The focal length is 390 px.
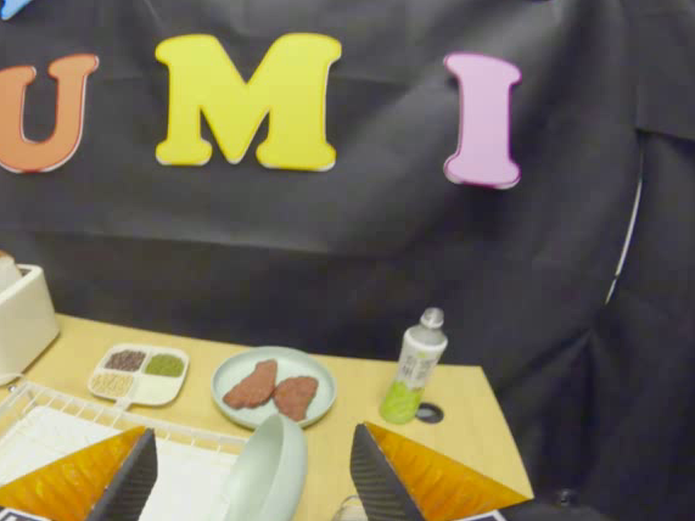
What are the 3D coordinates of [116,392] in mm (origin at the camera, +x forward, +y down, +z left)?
(502, 239, 352)

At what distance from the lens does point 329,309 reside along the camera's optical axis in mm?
838

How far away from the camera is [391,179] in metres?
0.743

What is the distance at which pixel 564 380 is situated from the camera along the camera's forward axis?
0.916 meters

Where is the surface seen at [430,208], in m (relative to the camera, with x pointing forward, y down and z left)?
(0.770, -0.118, -0.168)

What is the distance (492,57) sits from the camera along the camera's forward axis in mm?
655

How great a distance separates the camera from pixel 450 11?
0.611m

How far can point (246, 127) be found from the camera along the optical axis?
682mm

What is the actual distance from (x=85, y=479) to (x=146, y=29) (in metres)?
0.831

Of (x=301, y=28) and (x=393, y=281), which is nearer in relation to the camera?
(x=301, y=28)

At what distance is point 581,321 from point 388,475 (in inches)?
39.21

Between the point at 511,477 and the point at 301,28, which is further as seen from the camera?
the point at 301,28

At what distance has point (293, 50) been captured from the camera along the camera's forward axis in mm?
632

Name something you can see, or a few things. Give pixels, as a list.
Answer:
- white wire dish rack (6, 423)

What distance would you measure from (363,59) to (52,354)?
873mm

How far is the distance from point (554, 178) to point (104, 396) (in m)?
0.981

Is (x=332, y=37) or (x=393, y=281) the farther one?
(x=393, y=281)

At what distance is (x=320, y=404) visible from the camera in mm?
578
